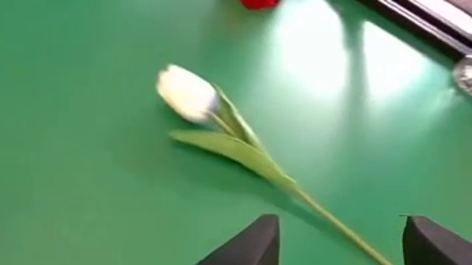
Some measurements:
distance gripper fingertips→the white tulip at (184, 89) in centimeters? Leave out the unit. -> 24.8
